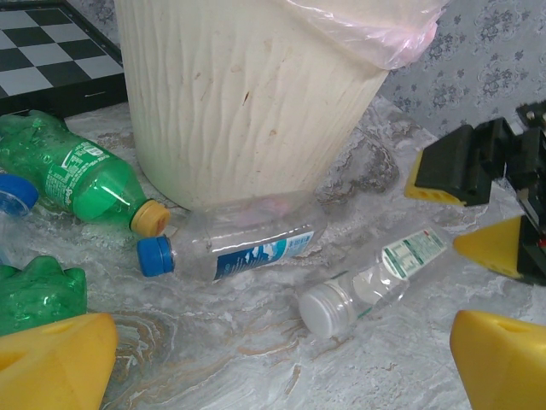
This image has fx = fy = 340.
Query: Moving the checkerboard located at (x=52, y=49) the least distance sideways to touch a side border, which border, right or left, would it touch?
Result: Left
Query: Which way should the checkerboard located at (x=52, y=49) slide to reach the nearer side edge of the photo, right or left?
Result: Left
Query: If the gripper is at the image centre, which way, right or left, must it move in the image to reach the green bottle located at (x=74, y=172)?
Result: Left
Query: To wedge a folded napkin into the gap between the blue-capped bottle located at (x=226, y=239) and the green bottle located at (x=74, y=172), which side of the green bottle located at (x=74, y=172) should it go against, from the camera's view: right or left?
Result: Right
